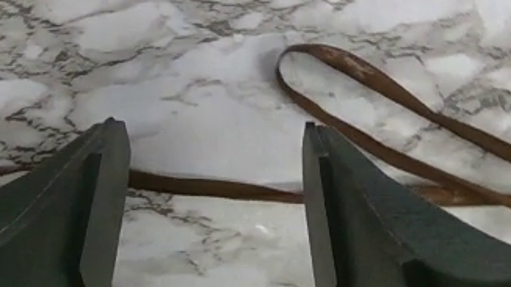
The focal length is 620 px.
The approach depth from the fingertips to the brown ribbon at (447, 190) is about 2.7cm.
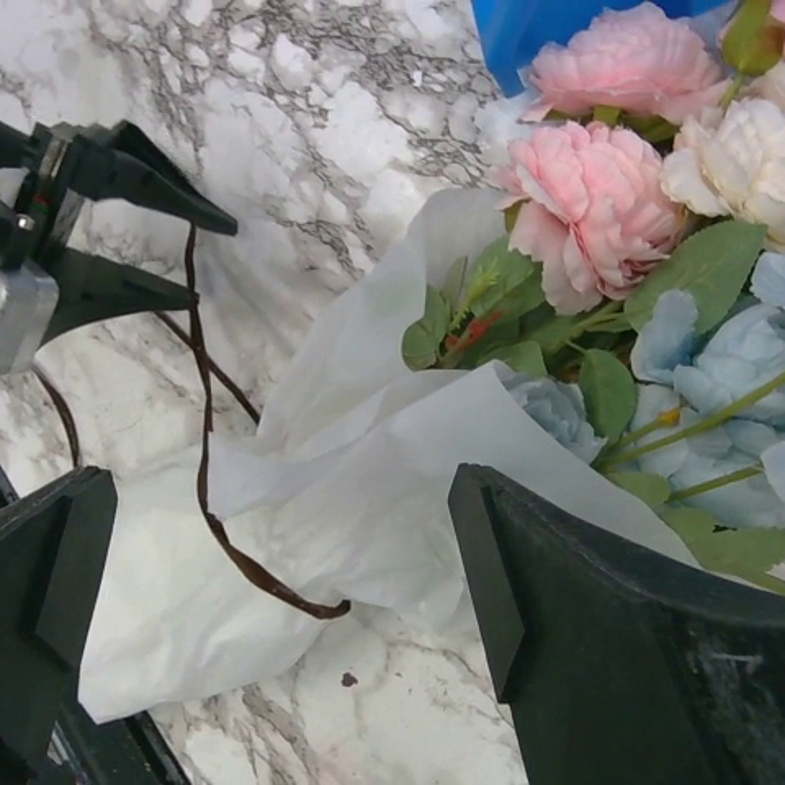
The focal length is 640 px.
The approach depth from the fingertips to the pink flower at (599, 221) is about 10.8cm.
